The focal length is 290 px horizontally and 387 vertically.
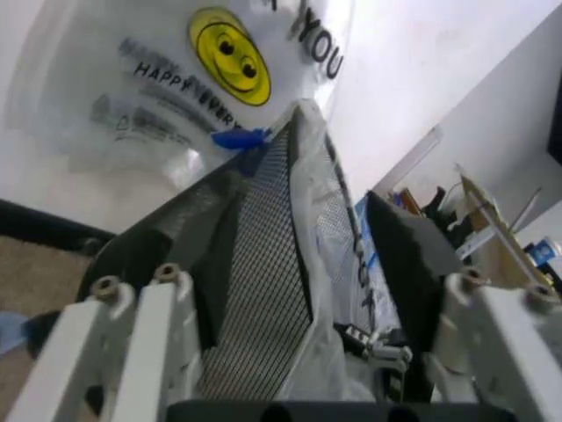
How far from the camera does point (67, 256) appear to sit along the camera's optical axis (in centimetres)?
47.2

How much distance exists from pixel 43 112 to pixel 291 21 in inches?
11.03

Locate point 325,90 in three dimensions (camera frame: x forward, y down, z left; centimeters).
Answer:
(39.5, -12.9, -6.4)

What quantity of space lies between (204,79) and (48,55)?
16.4 cm

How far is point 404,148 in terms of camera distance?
0.694 metres

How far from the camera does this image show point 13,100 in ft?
0.862

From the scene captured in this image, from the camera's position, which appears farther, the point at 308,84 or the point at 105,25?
the point at 308,84

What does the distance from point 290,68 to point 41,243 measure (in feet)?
1.438

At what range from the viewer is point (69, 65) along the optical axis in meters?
0.274

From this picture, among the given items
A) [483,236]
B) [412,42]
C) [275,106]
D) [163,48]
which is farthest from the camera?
[483,236]

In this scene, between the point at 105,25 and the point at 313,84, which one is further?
the point at 313,84

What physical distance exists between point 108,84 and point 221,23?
139 millimetres

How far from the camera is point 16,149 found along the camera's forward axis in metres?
0.364

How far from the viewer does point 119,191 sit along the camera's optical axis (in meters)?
0.457

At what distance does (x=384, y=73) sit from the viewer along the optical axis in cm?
51.8

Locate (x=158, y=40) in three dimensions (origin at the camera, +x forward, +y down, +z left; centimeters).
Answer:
(31.7, -14.6, 13.5)

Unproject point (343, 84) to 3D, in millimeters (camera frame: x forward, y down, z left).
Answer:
(497, -169, -113)

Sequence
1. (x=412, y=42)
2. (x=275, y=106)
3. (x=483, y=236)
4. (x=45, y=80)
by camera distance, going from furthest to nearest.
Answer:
(x=483, y=236), (x=412, y=42), (x=275, y=106), (x=45, y=80)

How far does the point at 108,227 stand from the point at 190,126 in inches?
8.70

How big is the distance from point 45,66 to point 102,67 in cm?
4.9

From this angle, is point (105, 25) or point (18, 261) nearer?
point (105, 25)

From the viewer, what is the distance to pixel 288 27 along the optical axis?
0.355 metres

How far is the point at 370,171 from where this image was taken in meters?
0.701
